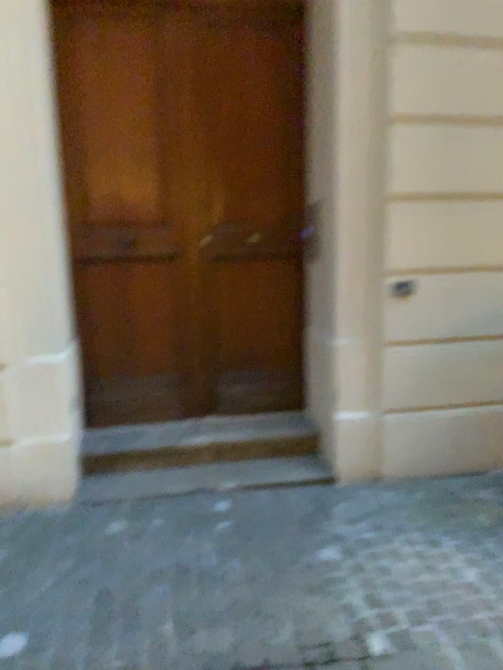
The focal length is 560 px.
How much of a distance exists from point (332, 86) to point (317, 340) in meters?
1.37

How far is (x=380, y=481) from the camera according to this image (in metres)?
3.08

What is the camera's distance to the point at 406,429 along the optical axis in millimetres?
3092

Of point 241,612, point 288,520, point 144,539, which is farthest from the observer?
point 288,520

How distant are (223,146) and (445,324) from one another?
1.61 meters

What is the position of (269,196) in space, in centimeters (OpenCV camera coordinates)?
(12, -79, 336)

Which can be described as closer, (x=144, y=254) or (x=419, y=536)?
(x=419, y=536)

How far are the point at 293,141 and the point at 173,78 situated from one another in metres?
0.77

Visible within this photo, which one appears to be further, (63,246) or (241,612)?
(63,246)

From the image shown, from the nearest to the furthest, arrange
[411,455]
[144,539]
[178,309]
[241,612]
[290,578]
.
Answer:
1. [241,612]
2. [290,578]
3. [144,539]
4. [411,455]
5. [178,309]

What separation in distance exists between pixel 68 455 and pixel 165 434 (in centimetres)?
59

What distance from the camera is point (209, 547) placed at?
7.89ft

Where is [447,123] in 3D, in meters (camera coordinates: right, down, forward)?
(1.00, -1.04, 2.84)

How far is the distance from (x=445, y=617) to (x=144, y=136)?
2742 mm

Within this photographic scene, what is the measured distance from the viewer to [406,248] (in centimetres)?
293

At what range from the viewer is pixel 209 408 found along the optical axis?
347cm

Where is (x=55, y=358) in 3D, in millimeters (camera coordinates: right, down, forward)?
(-947, 150, 2719)

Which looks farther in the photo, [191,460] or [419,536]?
[191,460]

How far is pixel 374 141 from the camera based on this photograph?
9.35ft

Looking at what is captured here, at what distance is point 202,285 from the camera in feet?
11.0

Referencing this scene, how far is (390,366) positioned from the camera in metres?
3.03

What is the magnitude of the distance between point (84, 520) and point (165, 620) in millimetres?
823

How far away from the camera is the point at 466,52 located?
2779 millimetres
